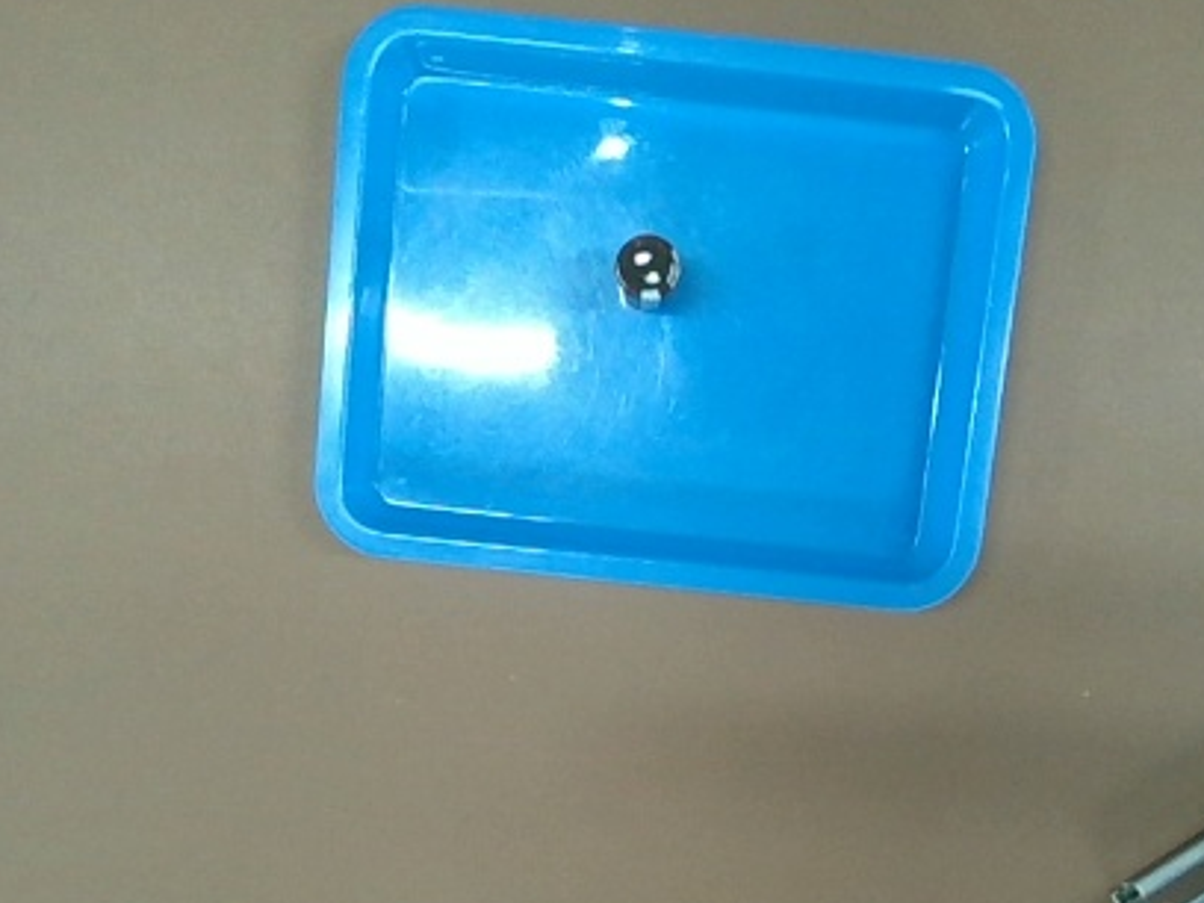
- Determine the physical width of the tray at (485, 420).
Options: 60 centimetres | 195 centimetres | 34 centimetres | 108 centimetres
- 34 centimetres
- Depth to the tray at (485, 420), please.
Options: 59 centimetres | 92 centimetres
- 59 centimetres
